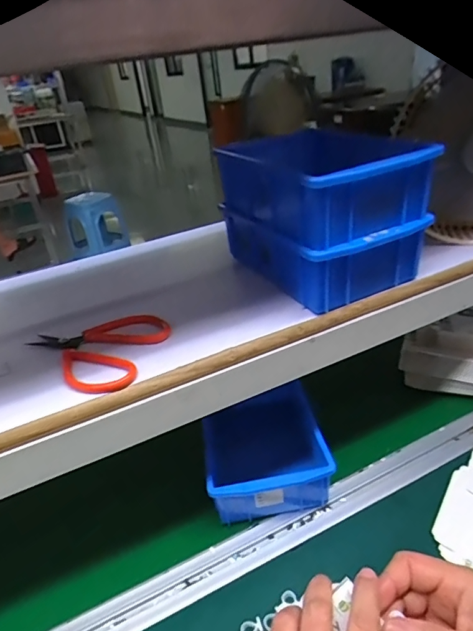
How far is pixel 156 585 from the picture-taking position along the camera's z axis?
44.5 cm

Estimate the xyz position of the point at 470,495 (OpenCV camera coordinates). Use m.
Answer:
(0.243, 0.187, 0.464)

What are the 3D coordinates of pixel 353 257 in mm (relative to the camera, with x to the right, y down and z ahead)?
(98, -49, 377)

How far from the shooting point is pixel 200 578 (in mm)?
442

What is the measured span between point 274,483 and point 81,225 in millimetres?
2617

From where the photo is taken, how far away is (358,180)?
34.3 centimetres

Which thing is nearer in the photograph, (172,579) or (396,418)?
(172,579)

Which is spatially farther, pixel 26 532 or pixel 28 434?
pixel 26 532

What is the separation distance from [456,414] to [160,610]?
0.445m

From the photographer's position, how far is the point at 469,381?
58.6 centimetres

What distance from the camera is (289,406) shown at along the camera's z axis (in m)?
0.584

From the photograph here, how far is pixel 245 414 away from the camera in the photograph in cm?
58.3

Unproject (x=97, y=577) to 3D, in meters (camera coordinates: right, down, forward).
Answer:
(-0.204, 0.383, 0.655)

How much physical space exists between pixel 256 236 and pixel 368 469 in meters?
0.303

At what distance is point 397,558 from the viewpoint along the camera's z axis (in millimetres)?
319

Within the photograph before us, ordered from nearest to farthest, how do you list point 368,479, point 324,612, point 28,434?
point 324,612 → point 28,434 → point 368,479

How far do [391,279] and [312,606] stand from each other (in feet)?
0.906

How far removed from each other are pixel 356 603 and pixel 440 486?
24.7cm

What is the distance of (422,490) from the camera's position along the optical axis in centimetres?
47.8

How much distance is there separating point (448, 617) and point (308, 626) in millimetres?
104

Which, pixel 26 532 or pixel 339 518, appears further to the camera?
pixel 26 532

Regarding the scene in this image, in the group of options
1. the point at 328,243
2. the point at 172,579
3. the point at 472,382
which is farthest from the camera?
the point at 472,382

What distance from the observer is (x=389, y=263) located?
1.345 feet
